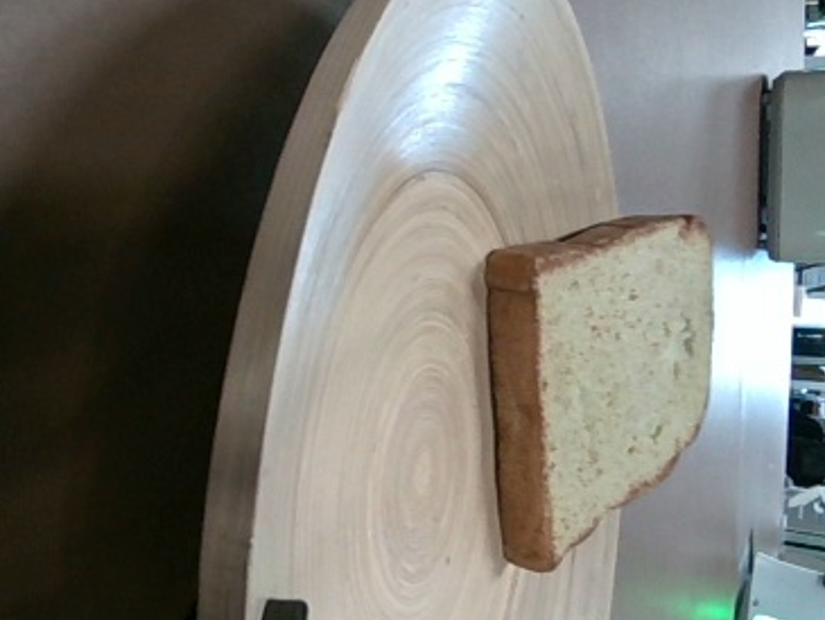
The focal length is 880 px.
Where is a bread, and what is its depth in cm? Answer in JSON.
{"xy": [600, 315], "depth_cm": 30.3}
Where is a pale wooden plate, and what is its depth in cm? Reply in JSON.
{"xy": [450, 141], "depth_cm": 24.0}
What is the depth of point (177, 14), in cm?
18.5
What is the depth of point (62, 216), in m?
0.161
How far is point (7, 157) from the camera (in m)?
0.151
